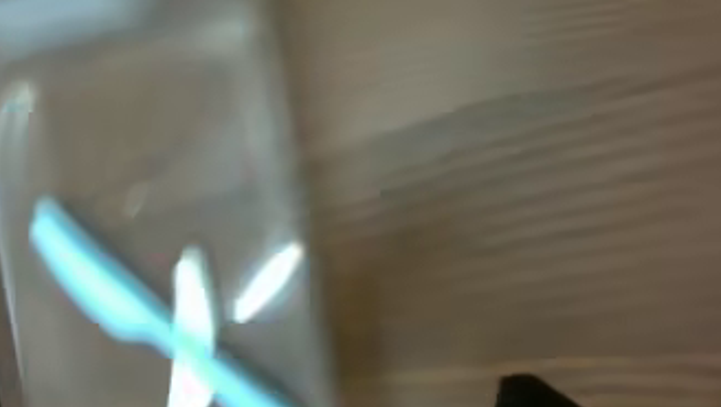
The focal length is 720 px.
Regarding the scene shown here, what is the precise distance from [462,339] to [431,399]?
0.101 ft

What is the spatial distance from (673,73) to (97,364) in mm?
301

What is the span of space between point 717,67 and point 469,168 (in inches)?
4.38

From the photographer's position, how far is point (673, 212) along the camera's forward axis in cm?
33.6

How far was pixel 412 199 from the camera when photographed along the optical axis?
0.34 m

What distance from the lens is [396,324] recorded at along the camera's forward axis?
34.3cm

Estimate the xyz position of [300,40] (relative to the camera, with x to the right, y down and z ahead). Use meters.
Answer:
(-0.030, -0.078, 0.340)

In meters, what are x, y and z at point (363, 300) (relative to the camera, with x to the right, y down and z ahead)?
(0.000, 0.045, 0.343)

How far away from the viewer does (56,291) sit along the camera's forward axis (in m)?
0.35

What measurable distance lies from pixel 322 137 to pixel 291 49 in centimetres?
4.5

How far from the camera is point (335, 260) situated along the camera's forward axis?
34.3 cm

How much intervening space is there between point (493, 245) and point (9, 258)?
24.1cm

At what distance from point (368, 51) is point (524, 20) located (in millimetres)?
71

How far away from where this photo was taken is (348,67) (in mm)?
339

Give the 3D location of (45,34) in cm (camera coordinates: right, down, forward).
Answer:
(-16.3, -8.8, 34.4)

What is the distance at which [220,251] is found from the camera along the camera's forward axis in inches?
13.58

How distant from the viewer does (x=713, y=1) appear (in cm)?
33.1

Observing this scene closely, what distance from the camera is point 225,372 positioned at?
1.131ft
